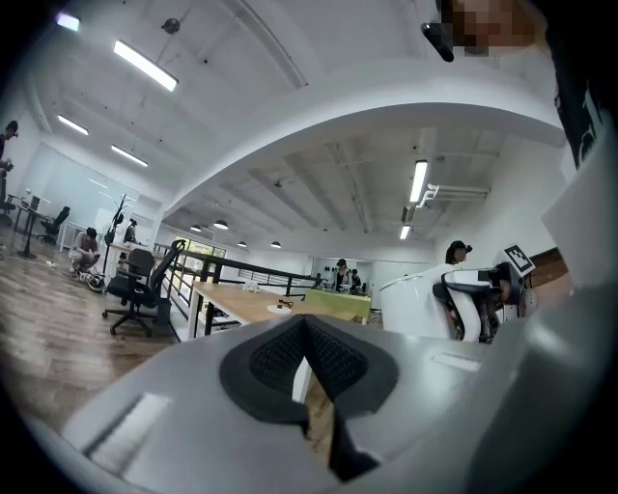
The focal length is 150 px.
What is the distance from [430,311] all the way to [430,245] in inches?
289.16

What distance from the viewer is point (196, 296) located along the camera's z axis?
110.2 cm

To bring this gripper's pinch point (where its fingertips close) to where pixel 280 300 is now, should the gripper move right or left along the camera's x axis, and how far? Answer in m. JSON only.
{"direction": "left", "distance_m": 0.232}

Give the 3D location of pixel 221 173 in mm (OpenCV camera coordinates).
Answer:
(-1237, -1058, 1819)

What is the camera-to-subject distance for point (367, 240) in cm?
658.8

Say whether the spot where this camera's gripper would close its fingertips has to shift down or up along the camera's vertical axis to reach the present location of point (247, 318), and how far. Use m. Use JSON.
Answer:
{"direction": "down", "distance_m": 0.311}

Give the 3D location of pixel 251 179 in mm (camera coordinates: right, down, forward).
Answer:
(-1911, -2284, 4626)

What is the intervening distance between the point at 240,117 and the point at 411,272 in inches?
300.23

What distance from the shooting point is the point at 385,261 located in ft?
19.702

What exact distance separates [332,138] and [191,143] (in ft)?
14.071

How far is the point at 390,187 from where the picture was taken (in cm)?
353.0

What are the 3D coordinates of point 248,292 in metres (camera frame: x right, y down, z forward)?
(-0.553, 0.450, 1.300)

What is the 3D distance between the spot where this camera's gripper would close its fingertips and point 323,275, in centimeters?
719.1

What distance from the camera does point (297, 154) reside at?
10.860 ft

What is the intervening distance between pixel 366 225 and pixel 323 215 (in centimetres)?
195.2

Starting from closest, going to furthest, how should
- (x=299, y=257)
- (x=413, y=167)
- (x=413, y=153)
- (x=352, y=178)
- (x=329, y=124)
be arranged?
(x=329, y=124), (x=413, y=153), (x=413, y=167), (x=352, y=178), (x=299, y=257)

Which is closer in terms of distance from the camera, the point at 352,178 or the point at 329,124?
the point at 329,124

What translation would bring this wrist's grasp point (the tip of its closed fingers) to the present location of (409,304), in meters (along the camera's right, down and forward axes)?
(0.185, 0.057, 0.120)

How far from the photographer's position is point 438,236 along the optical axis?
15.662 ft

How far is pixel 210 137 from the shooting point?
8.942ft

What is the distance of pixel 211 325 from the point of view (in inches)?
53.85

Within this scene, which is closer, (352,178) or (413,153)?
(413,153)

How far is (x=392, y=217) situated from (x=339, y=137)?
4892mm

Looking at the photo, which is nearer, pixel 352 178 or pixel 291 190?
pixel 352 178

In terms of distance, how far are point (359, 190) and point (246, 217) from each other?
590.3cm

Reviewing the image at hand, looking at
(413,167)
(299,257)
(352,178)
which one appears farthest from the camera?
(299,257)

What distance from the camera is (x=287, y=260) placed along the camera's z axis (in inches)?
303.45
